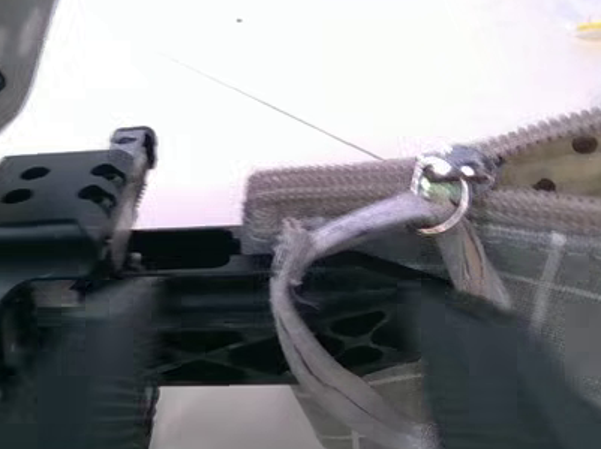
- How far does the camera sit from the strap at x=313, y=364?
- 10.3 centimetres.
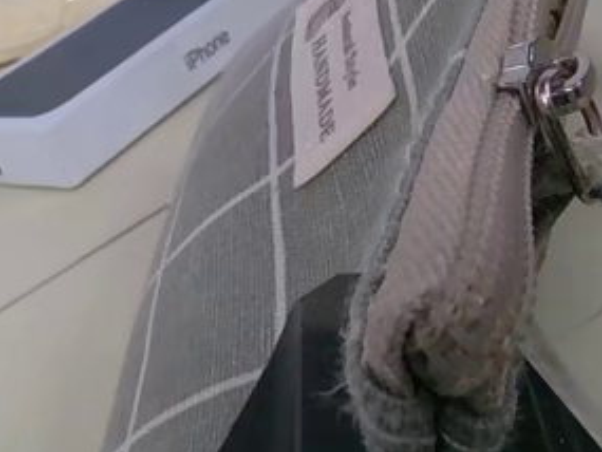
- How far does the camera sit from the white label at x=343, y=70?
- 14.4 centimetres.
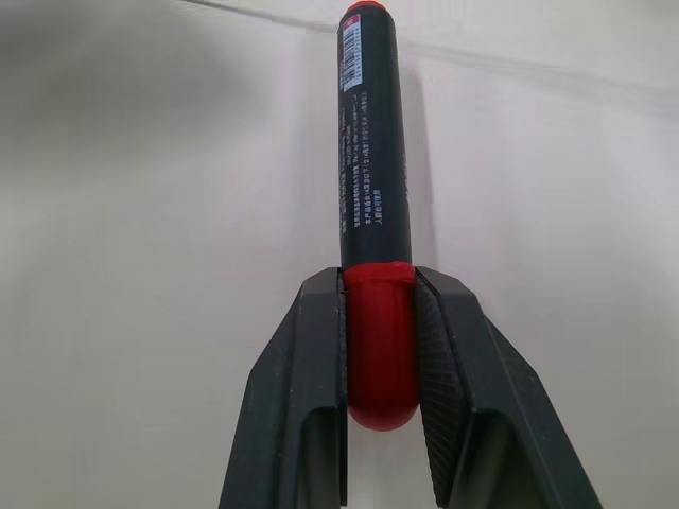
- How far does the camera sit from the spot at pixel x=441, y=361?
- 6.8 centimetres.
